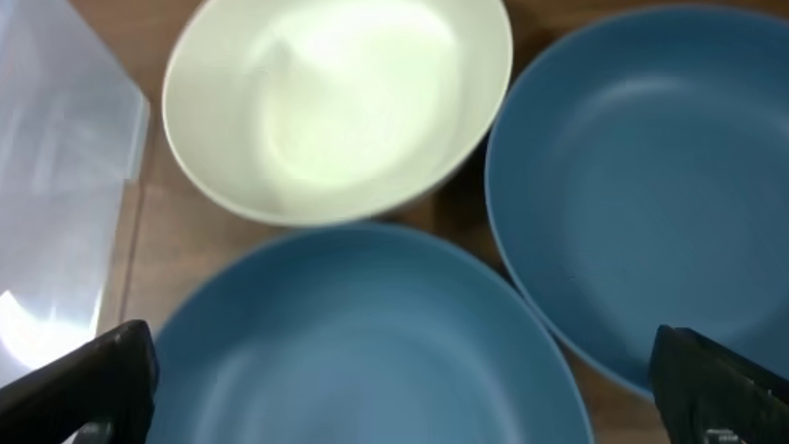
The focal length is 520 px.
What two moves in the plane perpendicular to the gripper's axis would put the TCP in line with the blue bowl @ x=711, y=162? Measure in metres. Right: 0.160 metres / down: 0.048 metres.
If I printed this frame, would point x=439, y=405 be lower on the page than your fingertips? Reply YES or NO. YES.
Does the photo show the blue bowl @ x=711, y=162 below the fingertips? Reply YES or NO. NO.
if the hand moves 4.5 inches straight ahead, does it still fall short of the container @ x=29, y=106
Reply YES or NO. YES.
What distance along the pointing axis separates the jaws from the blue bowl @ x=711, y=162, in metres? 0.185 metres.
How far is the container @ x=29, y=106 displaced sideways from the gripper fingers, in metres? Left: 0.183 metres.
